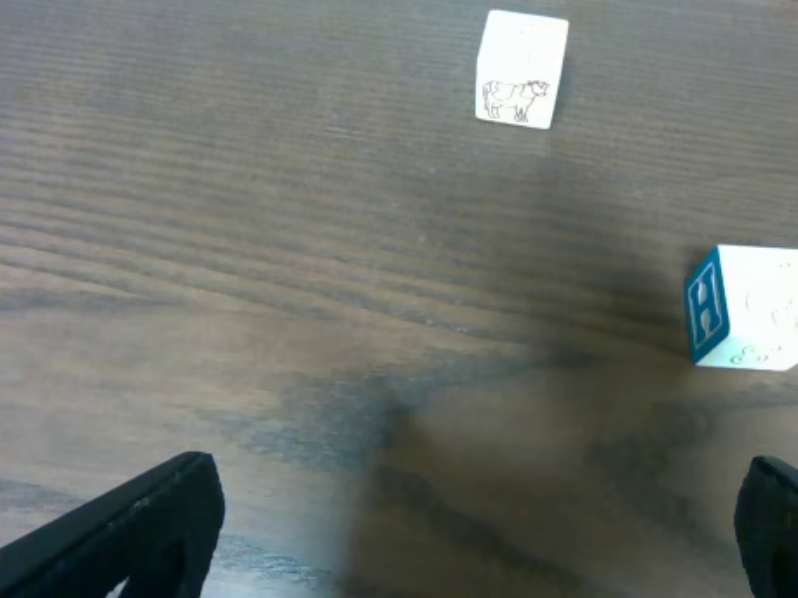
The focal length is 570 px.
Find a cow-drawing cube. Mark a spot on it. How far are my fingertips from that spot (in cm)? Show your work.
Where the fingertips would meet: at (469, 485), depth ~ 9.5 cm
Cow-drawing cube: at (523, 70), depth ~ 20.2 cm
Forward = object depth - fingertip depth = 20.2 - 9.5 = 10.7 cm
Right of the fingertips ~ 1.8 cm
Down from the fingertips ~ -11.0 cm
Distance = sqrt(forward**2 + right**2 + down**2) = sqrt(10.7**2 + 1.8**2 + (-11.0)**2) = 15.5 cm
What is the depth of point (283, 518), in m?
0.16
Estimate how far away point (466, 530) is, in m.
0.16
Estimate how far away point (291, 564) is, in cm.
15.8
